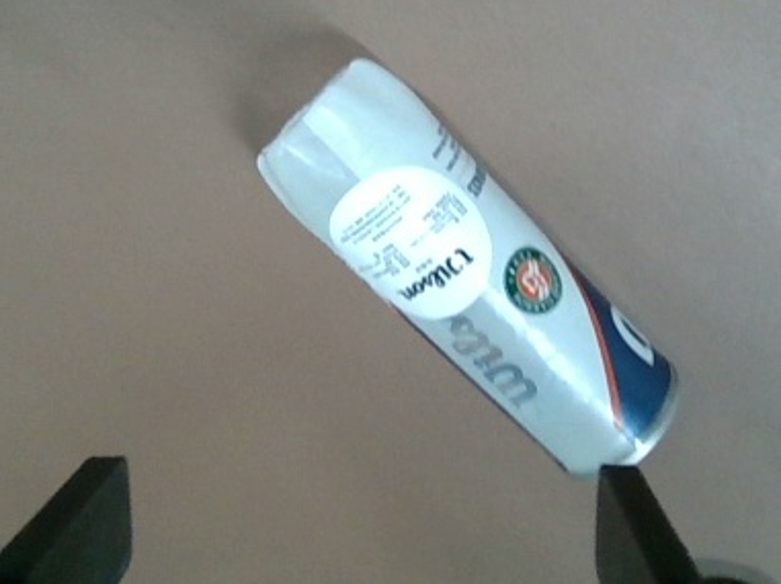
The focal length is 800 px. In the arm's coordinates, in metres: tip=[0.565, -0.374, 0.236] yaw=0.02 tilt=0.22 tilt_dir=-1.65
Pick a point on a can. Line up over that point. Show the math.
Can: at (374, 175)
Going straight down, the gripper lands at: (397, 239)
Gap right in the image ≈ -0.008 m
Gap up in the image ≈ 0.026 m
Image right, in the arm's axes = (cos(yaw), sin(yaw)) = (cos(0.02), sin(0.02)) = (1.000, 0.020)
Image up, in the arm's axes = (-sin(yaw), cos(yaw)) = (-0.020, 1.000)
Move = gap right × image right + gap up × image up = -0.008 × (1.000, 0.020) + 0.026 × (-0.020, 1.000) = (-0.009, 0.026) m
Target = tip + move = (0.565, -0.374) + (-0.009, 0.026) = (0.556, -0.348) m
Distance to move = √((-0.009)² + 0.026²) = 0.028 m
Lined up before moving (within 0.02 m)? 0.028 ≥ 0.02, so no
